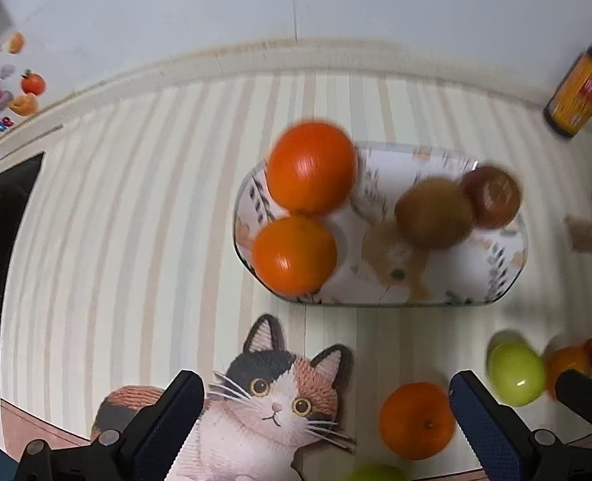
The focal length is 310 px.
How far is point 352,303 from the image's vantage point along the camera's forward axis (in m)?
0.225

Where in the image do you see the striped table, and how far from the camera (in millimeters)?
(124, 224), 304 millimeters

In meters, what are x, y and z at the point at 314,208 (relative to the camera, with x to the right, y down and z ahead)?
(0.014, -0.025, 0.238)

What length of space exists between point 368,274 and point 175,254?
0.601ft

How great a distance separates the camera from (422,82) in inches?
14.13

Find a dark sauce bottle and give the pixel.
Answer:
(584, 91)

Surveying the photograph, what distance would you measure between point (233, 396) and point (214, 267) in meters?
0.116

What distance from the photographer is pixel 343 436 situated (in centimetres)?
20.9

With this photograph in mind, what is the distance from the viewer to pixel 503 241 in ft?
0.810

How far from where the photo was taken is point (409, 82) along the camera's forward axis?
35.9 cm

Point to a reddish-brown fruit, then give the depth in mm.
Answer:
(492, 195), 216 mm

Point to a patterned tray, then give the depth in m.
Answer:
(496, 280), 0.230 m

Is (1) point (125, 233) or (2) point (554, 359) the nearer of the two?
(2) point (554, 359)

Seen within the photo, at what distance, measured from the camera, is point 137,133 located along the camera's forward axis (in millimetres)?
359

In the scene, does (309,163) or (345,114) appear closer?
(309,163)

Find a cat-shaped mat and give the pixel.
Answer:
(263, 409)

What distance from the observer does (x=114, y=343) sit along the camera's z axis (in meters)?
0.254

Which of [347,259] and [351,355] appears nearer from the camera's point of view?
[351,355]

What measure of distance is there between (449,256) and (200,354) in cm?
24.1

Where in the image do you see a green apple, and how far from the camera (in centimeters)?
(516, 374), 17.8 centimeters

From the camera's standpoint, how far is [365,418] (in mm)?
213

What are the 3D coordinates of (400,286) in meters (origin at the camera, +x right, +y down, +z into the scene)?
(0.087, 0.037, 0.241)

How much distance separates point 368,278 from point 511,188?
0.153m
